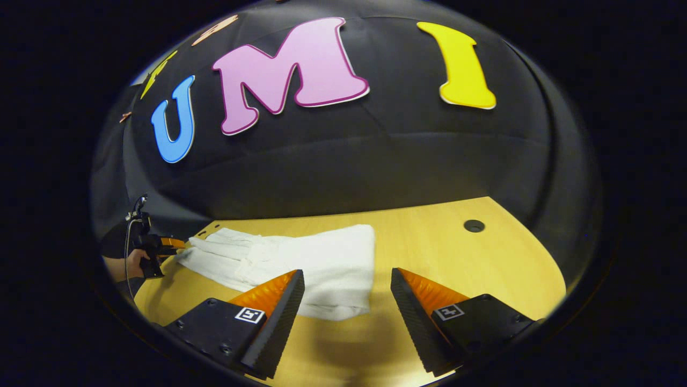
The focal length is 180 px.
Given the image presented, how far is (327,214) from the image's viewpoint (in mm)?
522

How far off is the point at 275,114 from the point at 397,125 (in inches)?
10.50

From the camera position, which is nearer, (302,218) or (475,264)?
(475,264)

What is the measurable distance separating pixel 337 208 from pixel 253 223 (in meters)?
0.317

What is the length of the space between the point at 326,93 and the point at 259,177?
0.990 feet

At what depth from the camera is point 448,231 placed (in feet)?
1.081

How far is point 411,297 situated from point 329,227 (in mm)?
382

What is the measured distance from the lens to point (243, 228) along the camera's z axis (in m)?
0.529

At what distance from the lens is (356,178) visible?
0.415 meters

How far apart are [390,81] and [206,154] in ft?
1.753

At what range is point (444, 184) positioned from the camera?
0.403 meters

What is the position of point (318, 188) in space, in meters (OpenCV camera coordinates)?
(-0.069, -0.027, 0.446)

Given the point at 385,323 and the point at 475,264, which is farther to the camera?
the point at 475,264

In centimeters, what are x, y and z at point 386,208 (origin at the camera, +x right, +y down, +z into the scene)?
(11.9, 3.3, 47.8)

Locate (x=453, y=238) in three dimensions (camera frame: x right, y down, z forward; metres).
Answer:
(0.232, 0.097, 0.305)

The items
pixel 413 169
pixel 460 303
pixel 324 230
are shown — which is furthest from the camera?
pixel 324 230

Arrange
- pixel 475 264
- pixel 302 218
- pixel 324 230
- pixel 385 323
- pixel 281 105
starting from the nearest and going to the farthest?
pixel 385 323, pixel 475 264, pixel 281 105, pixel 324 230, pixel 302 218

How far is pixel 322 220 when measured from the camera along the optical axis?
0.500m

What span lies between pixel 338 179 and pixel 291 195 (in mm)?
150

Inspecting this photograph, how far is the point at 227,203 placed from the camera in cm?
51.9

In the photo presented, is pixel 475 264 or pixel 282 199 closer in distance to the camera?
pixel 475 264

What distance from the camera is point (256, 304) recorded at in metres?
0.079
